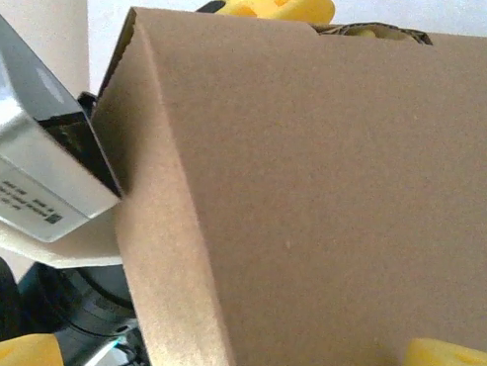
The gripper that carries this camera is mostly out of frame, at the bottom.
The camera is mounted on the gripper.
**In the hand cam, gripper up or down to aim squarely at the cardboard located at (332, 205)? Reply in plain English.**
In the picture, up.

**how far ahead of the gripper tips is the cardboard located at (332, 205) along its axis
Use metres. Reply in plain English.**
Approximately 0.019 m.

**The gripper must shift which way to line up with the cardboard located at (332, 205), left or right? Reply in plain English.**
Right, judging by the image.

